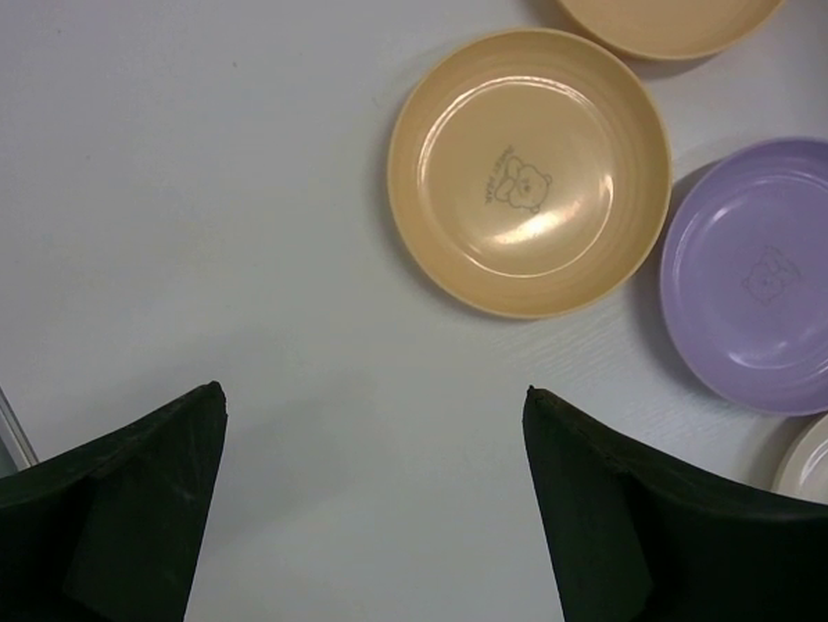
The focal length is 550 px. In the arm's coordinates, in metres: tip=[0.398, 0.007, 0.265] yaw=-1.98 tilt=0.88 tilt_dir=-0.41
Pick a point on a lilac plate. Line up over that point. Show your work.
Lilac plate: at (752, 246)
Where the gripper would land: (391, 362)
Error right in the picture ≈ 0.269 m
Error up in the picture ≈ 0.085 m
Picture right, in the arm's axes = (cos(yaw), sin(yaw)) = (cos(-1.98), sin(-1.98)) = (-0.398, -0.917)
Picture up, in the arm's axes = (-sin(yaw), cos(yaw)) = (0.917, -0.398)
Move = error right × picture right + error up × picture up = 0.269 × (-0.398, -0.917) + 0.085 × (0.917, -0.398) = (-0.029, -0.281) m
New position = tip + move = (0.398, 0.007) + (-0.029, -0.281) = (0.369, -0.274) m
Distance to move = √((-0.029)² + (-0.281)²) = 0.282 m
Lined up already (within 0.02 m)? 0.282 ≥ 0.02, so no
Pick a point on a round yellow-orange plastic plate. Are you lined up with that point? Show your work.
Round yellow-orange plastic plate: at (530, 156)
Where the gripper would land: (391, 362)
Error right in the picture ≈ 0.102 m
Error up in the picture ≈ 0.149 m
Picture right, in the arm's axes = (cos(yaw), sin(yaw)) = (cos(-1.98), sin(-1.98)) = (-0.398, -0.917)
Picture up, in the arm's axes = (-sin(yaw), cos(yaw)) = (0.917, -0.398)
Move = error right × picture right + error up × picture up = 0.102 × (-0.398, -0.917) + 0.149 × (0.917, -0.398) = (0.096, -0.153) m
New position = tip + move = (0.398, 0.007) + (0.096, -0.153) = (0.494, -0.146) m
Distance to move = √(0.096² + (-0.153)²) = 0.181 m
Lined up (within 0.02 m)? 0.181 ≥ 0.02, so no
